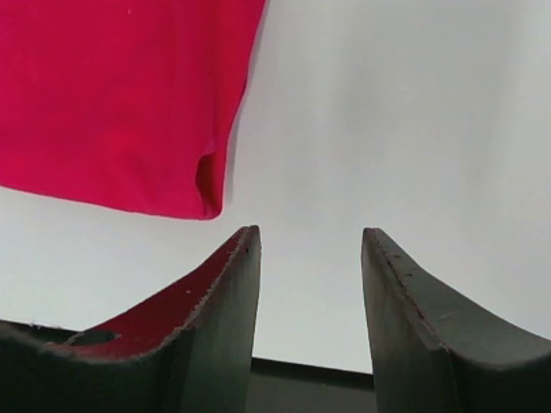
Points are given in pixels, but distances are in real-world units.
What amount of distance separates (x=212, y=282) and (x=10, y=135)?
26.7 centimetres

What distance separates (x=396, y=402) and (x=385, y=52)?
0.769ft

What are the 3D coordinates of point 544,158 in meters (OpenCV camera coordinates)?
(0.150, -0.027, 0.286)

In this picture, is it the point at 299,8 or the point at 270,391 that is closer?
the point at 299,8

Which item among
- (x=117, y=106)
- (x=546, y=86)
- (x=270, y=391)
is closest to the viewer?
(x=546, y=86)

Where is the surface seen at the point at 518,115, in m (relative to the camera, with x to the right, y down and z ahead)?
(0.135, -0.050, 0.283)

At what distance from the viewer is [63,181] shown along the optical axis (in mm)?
325

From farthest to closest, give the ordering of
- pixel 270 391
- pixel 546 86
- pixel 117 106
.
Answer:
pixel 270 391 > pixel 117 106 > pixel 546 86

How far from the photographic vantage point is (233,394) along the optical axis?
10.9 cm

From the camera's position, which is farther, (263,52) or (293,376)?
(293,376)

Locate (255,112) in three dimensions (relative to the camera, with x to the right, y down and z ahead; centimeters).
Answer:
(-1.1, -5.5, 31.1)

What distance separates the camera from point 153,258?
0.345 meters

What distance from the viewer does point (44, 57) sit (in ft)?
1.031

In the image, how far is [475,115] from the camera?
0.288 meters

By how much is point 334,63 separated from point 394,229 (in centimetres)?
10.2

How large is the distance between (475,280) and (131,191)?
20.8cm

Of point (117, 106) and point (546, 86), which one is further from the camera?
point (117, 106)

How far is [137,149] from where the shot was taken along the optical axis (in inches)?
12.31

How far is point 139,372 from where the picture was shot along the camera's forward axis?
5.4cm

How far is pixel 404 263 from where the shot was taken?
0.116 meters

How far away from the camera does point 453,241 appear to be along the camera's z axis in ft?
1.003

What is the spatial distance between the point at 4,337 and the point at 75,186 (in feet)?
1.002

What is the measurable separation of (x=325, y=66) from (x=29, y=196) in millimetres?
208
